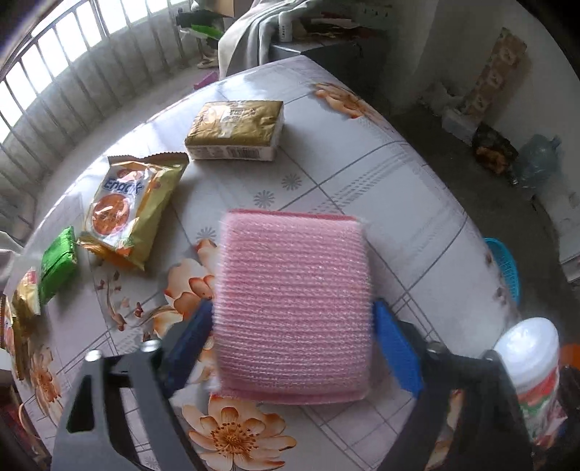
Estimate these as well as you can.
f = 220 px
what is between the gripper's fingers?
A pinkish-red ribbed block is between the blue fingertips.
What's the camera's distance to the point at (322, 61)?
Close to 45.9 centimeters.
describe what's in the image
A gripper with blue fingertips is over a flower-patterned table, with a pinkish-red ribbed block between its fingers and several small packets along the table's far and left sides.
How far into the scene is the point at (273, 52), counting from the camera?
Roughly 43.7 centimeters.
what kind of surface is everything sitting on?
white table with a floral and line pattern
